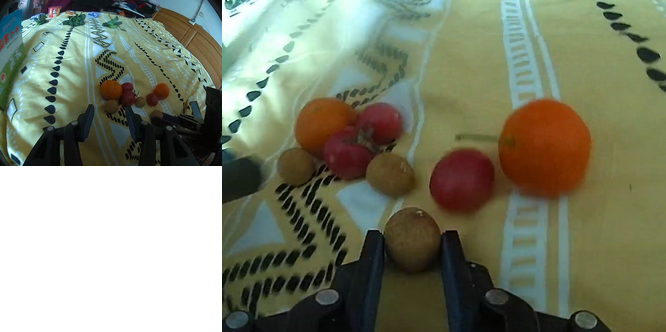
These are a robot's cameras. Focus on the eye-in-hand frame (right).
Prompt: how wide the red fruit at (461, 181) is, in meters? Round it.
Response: About 0.03 m.

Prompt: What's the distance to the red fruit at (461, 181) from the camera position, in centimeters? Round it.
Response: About 12 cm.

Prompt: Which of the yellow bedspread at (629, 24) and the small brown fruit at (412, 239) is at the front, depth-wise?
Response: The small brown fruit.

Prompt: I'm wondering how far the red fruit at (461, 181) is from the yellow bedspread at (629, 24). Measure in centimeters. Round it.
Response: About 19 cm.

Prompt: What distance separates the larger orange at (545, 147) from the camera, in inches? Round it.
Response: About 4 in.

